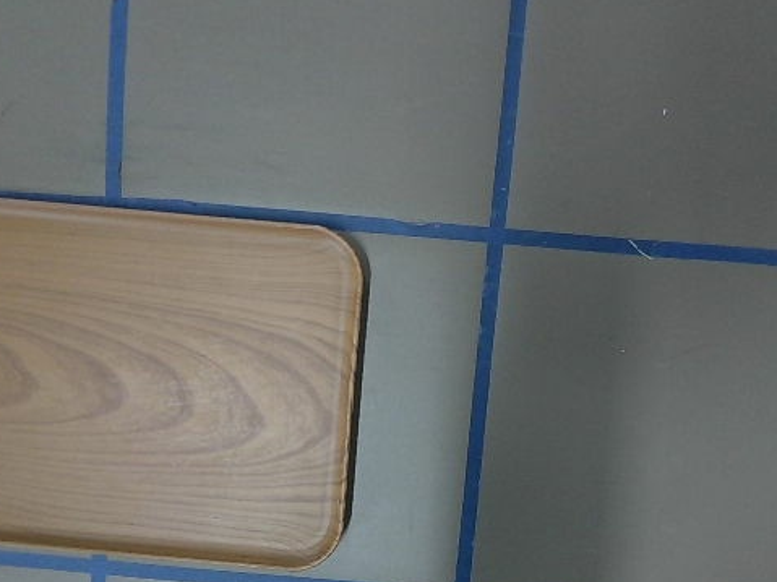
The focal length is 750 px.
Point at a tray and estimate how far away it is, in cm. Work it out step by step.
Location: (127, 380)
Edges: (105, 550), (134, 210)
Size in the image = √((134 − 105)² + (550 − 210)²) = 341 px
Physical size ≈ 22.5 cm
Depth = focal length × physical size / size in the image = 750 × 22.5 / 341 = 49.5 cm
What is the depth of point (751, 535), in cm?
49.6
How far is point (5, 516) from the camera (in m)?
0.499
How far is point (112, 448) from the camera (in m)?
0.493
